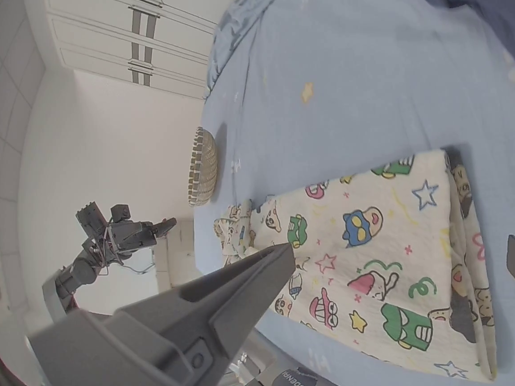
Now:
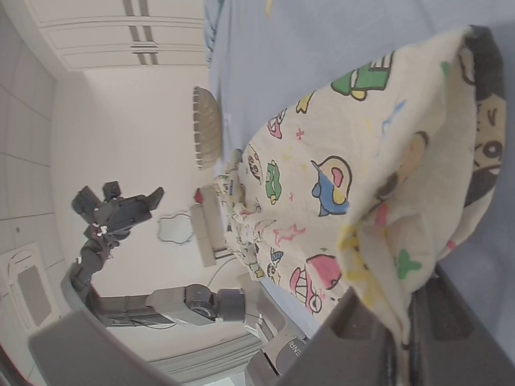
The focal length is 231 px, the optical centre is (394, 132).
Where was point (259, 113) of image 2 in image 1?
[284, 175]
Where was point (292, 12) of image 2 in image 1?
[332, 112]
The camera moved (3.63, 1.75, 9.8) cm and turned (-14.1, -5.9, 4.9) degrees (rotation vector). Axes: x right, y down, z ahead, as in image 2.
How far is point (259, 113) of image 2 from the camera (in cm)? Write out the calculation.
Match in image 1: (284, 175)
Lens distortion: too large to triangulate
Estimated depth ≈ 26.5 cm
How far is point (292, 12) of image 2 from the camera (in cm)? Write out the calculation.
Match in image 1: (332, 112)
Lens distortion: too large to triangulate
Estimated depth ≈ 18.0 cm
